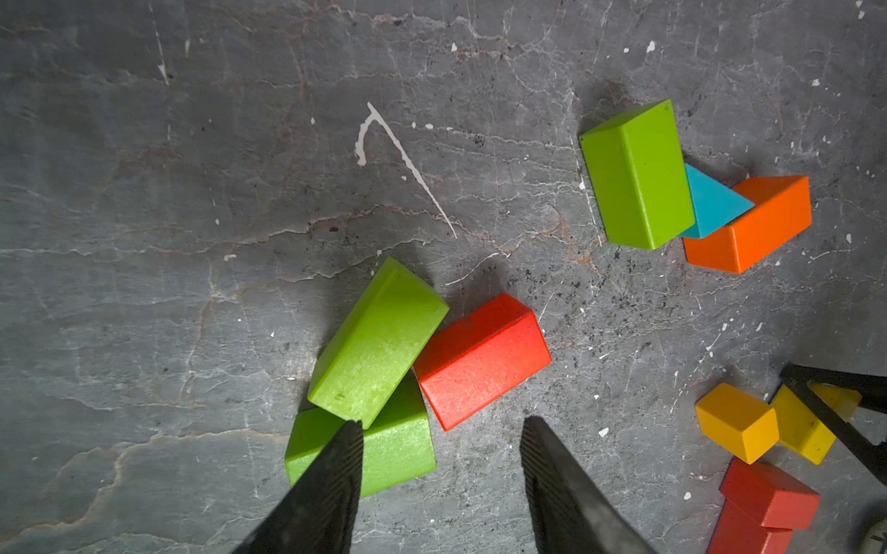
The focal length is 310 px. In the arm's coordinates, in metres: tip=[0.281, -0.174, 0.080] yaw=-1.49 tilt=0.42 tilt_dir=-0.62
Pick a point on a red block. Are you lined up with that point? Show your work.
Red block: pixel (488, 352)
Spot straight below the gripper: (416, 378)
Offset right in the picture ~ 0.033 m
Offset up in the picture ~ 0.008 m
Picture right, in the arm's axes = (cos(yaw), sin(yaw)) = (cos(-1.49), sin(-1.49)) = (0.081, -0.997)
Picture up, in the arm's axes = (-sin(yaw), cos(yaw)) = (0.997, 0.081)
Move = offset right * picture right + offset up * picture up = 0.033 * (0.081, -0.997) + 0.008 * (0.997, 0.081) = (0.011, -0.032) m
Goal = tip + move = (0.281, -0.174) + (0.011, -0.032) = (0.292, -0.206) m
Distance to move = sqrt(0.011**2 + (-0.032)**2) = 0.034 m
Lined up (within 0.02 m)? 0.034 >= 0.02, so no
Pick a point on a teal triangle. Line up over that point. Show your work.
Teal triangle: pixel (719, 204)
Spot straight below the gripper: (416, 378)
Offset right in the picture ~ 0.157 m
Offset up in the picture ~ 0.070 m
Picture right, in the arm's axes = (cos(yaw), sin(yaw)) = (cos(-1.49), sin(-1.49)) = (0.081, -0.997)
Picture up, in the arm's axes = (-sin(yaw), cos(yaw)) = (0.997, 0.081)
Move = offset right * picture right + offset up * picture up = 0.157 * (0.081, -0.997) + 0.070 * (0.997, 0.081) = (0.083, -0.151) m
Goal = tip + move = (0.281, -0.174) + (0.083, -0.151) = (0.364, -0.325) m
Distance to move = sqrt(0.083**2 + (-0.151)**2) = 0.172 m
Lined up to begin with (within 0.02 m)? 0.172 >= 0.02, so no
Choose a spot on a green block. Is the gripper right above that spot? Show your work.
Green block: pixel (633, 147)
Spot straight below the gripper: (416, 378)
Offset right in the picture ~ 0.100 m
Offset up in the picture ~ 0.093 m
Picture right, in the arm's axes = (cos(yaw), sin(yaw)) = (cos(-1.49), sin(-1.49)) = (0.081, -0.997)
Picture up, in the arm's axes = (-sin(yaw), cos(yaw)) = (0.997, 0.081)
Move = offset right * picture right + offset up * picture up = 0.100 * (0.081, -0.997) + 0.093 * (0.997, 0.081) = (0.101, -0.092) m
Goal = tip + move = (0.281, -0.174) + (0.101, -0.092) = (0.382, -0.266) m
Distance to move = sqrt(0.101**2 + (-0.092)**2) = 0.137 m
Lined up (within 0.02 m)? 0.137 >= 0.02, so no
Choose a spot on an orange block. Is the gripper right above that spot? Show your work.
Orange block: pixel (771, 224)
Spot straight below the gripper: (416, 378)
Offset right in the picture ~ 0.200 m
Offset up in the picture ~ 0.060 m
Picture right, in the arm's axes = (cos(yaw), sin(yaw)) = (cos(-1.49), sin(-1.49)) = (0.081, -0.997)
Picture up, in the arm's axes = (-sin(yaw), cos(yaw)) = (0.997, 0.081)
Move = offset right * picture right + offset up * picture up = 0.200 * (0.081, -0.997) + 0.060 * (0.997, 0.081) = (0.076, -0.195) m
Goal = tip + move = (0.281, -0.174) + (0.076, -0.195) = (0.357, -0.369) m
Distance to move = sqrt(0.076**2 + (-0.195)**2) = 0.209 m
Lined up (within 0.02 m)? 0.209 >= 0.02, so no
